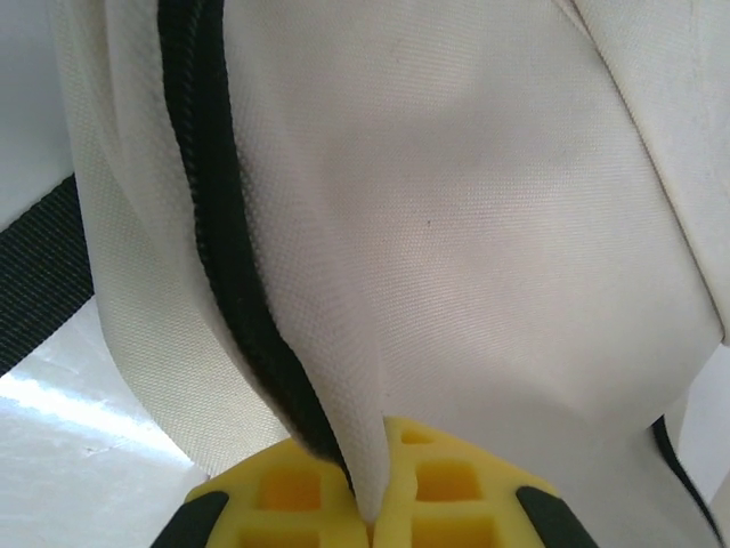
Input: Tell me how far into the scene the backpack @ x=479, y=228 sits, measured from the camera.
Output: 0.170 meters from the camera.
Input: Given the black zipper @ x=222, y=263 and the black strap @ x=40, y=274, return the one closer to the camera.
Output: It's the black zipper.
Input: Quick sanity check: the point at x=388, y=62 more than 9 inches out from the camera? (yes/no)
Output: no
